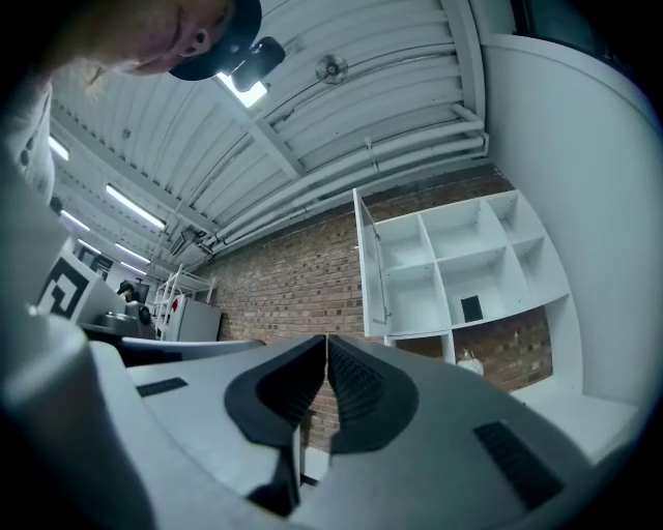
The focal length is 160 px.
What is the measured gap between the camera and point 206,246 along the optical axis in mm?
2316

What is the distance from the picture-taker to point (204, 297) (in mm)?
2305

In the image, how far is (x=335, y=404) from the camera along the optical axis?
2.746ft

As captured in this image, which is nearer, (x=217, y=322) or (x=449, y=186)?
(x=449, y=186)

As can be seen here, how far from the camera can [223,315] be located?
183.6 centimetres

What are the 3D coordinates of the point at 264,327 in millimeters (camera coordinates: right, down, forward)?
(-657, 650, 1397)

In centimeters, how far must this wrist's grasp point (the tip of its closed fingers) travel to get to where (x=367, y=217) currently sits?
73.2

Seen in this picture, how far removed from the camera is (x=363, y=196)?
1509 mm

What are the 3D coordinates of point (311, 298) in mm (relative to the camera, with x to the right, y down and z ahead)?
(-174, 315, 1291)

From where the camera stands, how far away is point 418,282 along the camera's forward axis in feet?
2.897

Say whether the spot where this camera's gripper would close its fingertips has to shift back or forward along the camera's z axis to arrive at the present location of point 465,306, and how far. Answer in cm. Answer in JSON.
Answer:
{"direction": "forward", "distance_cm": 49.7}

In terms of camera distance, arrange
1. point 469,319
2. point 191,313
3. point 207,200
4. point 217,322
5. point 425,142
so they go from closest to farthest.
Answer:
point 469,319
point 425,142
point 191,313
point 217,322
point 207,200

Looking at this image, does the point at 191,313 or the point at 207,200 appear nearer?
the point at 191,313

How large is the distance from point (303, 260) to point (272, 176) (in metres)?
1.082

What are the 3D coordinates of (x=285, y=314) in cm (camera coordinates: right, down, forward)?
(-42.2, 48.1, 135.0)

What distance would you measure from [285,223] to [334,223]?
2.393 ft

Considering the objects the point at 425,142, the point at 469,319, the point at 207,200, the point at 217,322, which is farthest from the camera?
the point at 207,200

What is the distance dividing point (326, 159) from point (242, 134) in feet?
2.964

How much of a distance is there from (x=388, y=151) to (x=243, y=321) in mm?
2172

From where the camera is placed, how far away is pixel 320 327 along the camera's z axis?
114.1cm

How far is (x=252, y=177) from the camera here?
1644 mm

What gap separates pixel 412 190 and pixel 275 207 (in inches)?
59.85

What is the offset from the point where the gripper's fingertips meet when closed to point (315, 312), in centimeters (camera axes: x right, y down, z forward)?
(-12.6, 35.6, 111.3)

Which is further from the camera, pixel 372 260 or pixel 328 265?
pixel 328 265

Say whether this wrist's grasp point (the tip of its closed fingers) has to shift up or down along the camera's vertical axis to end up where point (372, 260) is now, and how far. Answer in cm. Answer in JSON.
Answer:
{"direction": "up", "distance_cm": 5.7}

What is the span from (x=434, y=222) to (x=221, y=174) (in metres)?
2.274

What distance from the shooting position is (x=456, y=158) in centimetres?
98.5
